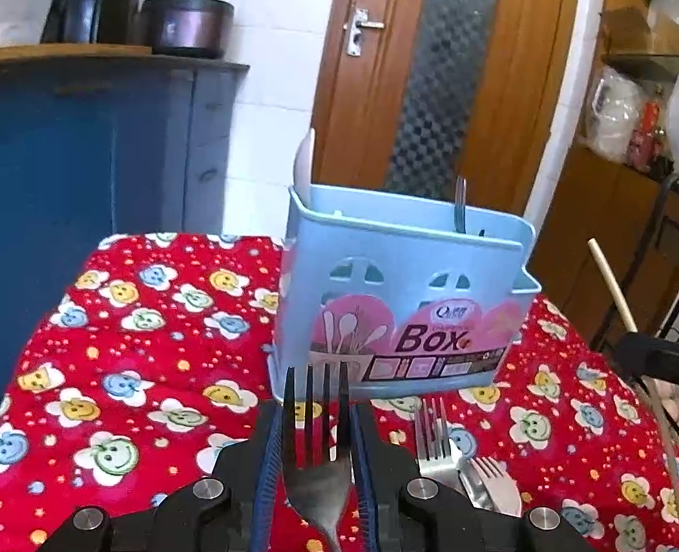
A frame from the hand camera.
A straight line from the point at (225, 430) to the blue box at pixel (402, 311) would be 13.1 cm long.
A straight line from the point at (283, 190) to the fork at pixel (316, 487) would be 145.9 cm long.
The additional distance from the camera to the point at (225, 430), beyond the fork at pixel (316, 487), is 11.4 cm.
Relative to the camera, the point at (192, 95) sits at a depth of 96.8 cm.
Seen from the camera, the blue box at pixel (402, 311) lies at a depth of 24.3 cm.
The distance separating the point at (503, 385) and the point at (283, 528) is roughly 23.7 cm.
